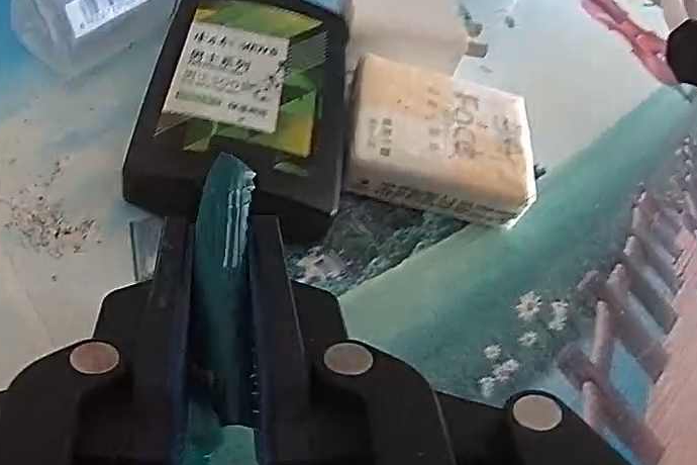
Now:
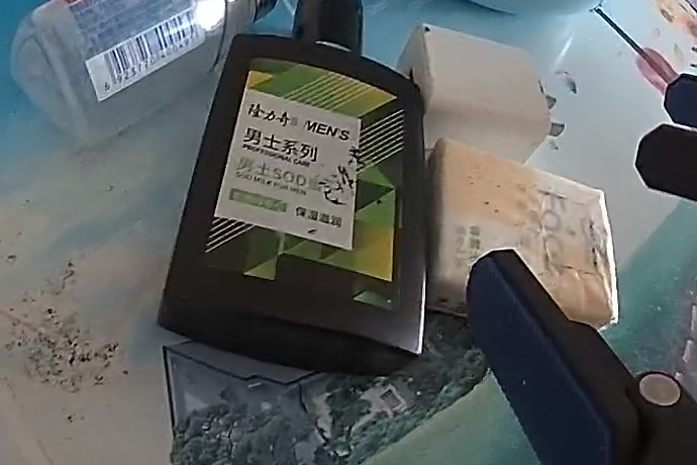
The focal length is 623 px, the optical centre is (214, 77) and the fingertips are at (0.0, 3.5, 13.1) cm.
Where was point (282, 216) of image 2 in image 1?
[217, 109]
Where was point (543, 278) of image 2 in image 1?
[453, 160]
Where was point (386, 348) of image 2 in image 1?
[305, 209]
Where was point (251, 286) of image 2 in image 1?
[188, 159]
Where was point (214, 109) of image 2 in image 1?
[168, 38]
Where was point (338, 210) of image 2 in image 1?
[265, 105]
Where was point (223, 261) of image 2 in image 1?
[166, 140]
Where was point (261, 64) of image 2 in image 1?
[207, 3]
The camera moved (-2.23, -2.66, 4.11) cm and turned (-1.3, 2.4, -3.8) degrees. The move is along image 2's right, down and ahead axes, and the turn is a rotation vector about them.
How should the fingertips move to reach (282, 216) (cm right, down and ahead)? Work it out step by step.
In image 1: (217, 109)
Lens distortion: small
Corrected for the turn = (217, 109) rotated by (1.3, -2.4, 3.8) degrees = (189, 94)
Shift in y = 94 - 216 = -122 px
Pixels from centre = 94 - 77 = 17 px
Depth = (focal length * move down - pixels from centre * move ahead) / shift = (623 * (-2.66) - 17 * 4.11) / (-122) = (-1657.18 - 69.87) / (-122) = -1727.05 / (-122) = 14.2 cm
Right of the camera = (x - centre x) * depth / focal length = (282 - 214) * 14.2 / 623 = 1.5 cm
Down from the camera = (y - centre y) * depth / focal length = (216 - 77) * 14.2 / 623 = 3.2 cm
From the fingertips = (right, down, depth) - fingertips = (1.5, 3.2, 14.2) - (0.0, 3.5, 13.1) = (1.5, -0.3, 1.1) cm
Is that point where the fingertips would close? maybe
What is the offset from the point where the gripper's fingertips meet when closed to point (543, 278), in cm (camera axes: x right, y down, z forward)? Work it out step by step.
In image 1: (453, 160)
Lens distortion: too large to triangulate
Depth by eye: about 13.9 cm
Right of the camera: about 8.5 cm
Down from the camera: about 5.2 cm
From the fingertips = (right, down, depth) - fingertips = (8.5, 5.2, 13.9) - (0.0, 3.5, 13.1) = (8.5, 1.7, 0.8) cm
Is that point where the fingertips would close? no
